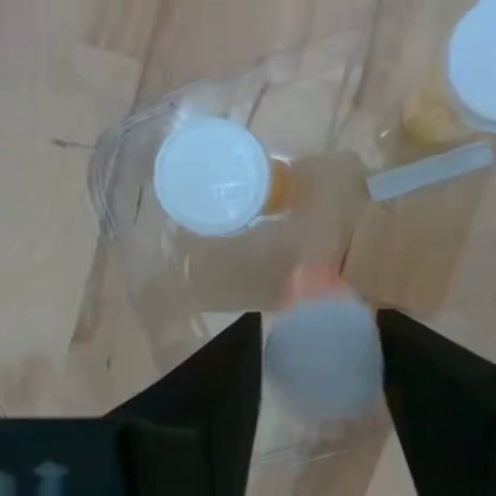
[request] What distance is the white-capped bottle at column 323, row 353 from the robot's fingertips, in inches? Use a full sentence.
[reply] From the fingertips, the distance to the white-capped bottle at column 323, row 353 comes to 0.6 in.
